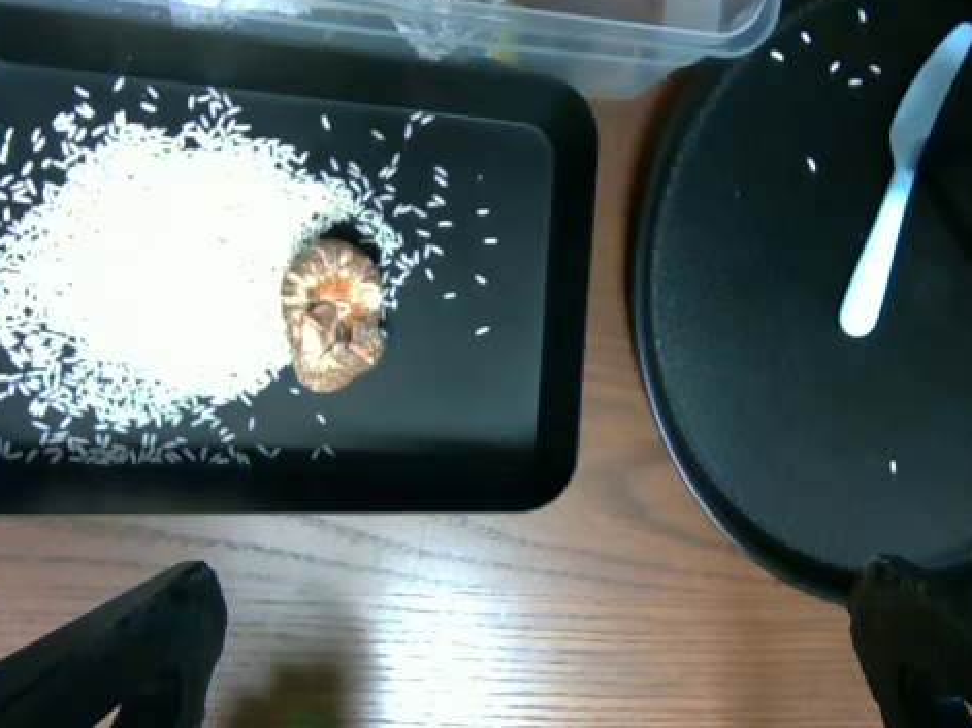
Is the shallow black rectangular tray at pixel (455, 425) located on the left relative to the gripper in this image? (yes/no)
yes

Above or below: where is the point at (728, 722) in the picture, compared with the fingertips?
below

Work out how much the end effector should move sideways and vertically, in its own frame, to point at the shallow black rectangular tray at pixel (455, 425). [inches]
left 1.6 inches and down 3.9 inches

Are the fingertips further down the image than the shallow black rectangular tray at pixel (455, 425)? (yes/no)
yes

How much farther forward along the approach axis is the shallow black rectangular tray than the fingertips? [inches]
8.1 inches

